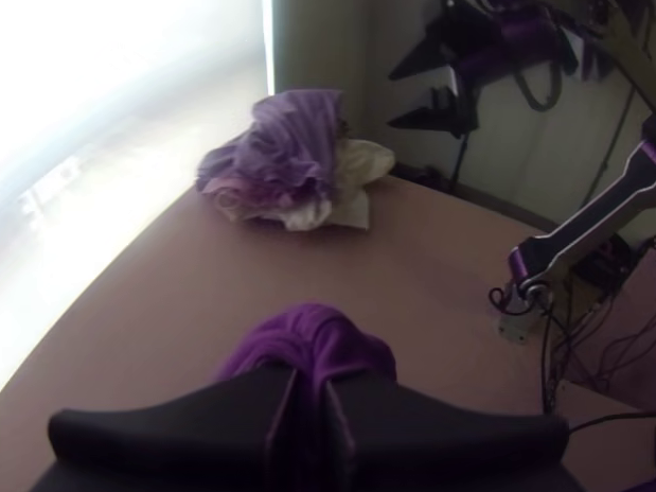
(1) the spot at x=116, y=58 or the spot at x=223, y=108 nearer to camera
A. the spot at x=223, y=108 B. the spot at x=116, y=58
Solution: B
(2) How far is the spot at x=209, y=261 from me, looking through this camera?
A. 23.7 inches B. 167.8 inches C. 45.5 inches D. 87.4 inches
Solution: A
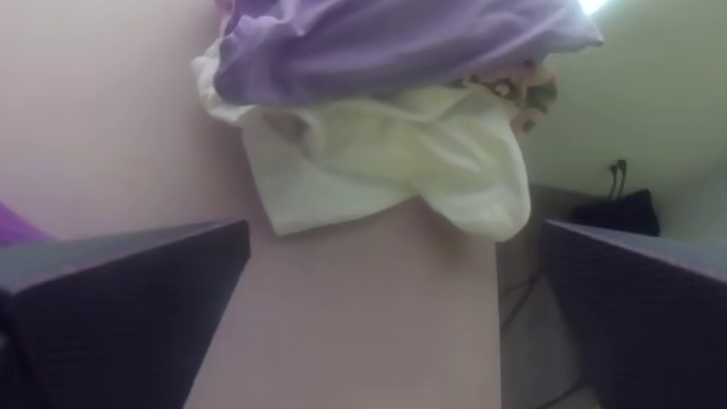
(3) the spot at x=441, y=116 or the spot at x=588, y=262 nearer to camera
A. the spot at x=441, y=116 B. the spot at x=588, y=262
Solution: B
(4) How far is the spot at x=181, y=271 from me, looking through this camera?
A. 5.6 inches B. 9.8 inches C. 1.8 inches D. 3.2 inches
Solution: D
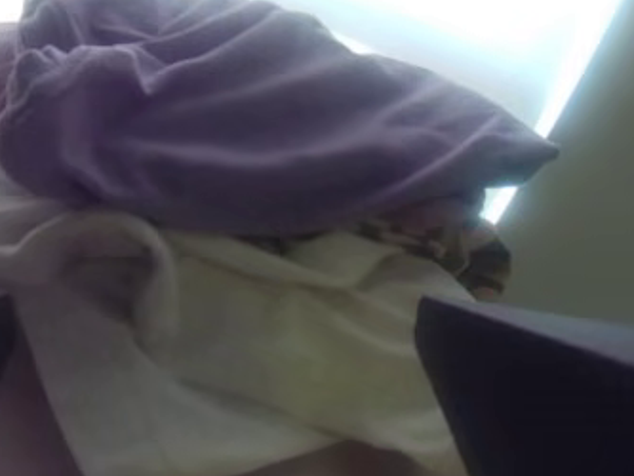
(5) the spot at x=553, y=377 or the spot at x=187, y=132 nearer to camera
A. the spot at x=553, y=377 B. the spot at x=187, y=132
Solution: A
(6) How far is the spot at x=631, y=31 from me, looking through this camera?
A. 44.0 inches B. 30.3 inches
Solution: B
